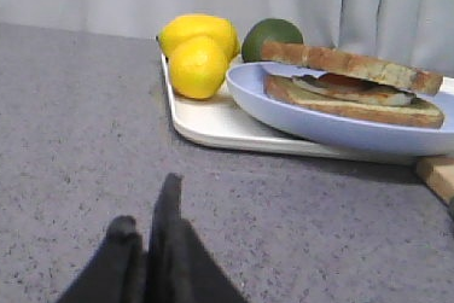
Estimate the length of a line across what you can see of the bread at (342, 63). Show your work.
True size ~ 15.6 cm
Opposite edges: (263, 46), (439, 84)
Apparent size = sqrt((439 - 263)**2 + (84 - 46)**2) = 180 px
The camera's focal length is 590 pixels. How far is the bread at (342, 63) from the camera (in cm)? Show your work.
Depth = focal length * true size / apparent size = 590 * 15.6 / 180 = 51.1 cm
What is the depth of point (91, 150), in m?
0.433
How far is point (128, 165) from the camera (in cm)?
41.7
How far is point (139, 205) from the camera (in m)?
0.366
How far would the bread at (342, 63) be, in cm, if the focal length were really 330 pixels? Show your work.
Depth = focal length * true size / apparent size = 330 * 15.6 / 180 = 28.6 cm
